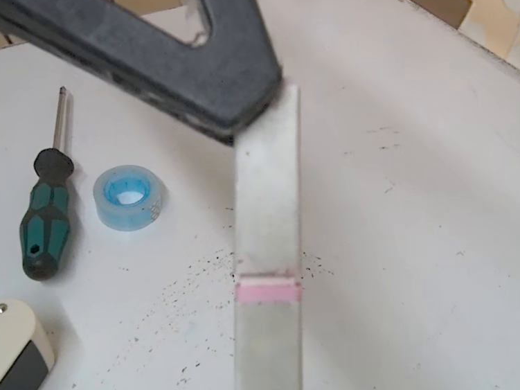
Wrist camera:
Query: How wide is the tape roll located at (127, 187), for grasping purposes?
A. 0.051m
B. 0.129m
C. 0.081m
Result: A. 0.051m
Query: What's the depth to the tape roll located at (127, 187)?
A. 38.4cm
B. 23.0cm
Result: A. 38.4cm
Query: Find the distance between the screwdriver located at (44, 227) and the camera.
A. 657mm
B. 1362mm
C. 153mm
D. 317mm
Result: D. 317mm
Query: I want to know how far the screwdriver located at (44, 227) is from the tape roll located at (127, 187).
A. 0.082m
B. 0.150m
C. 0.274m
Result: A. 0.082m
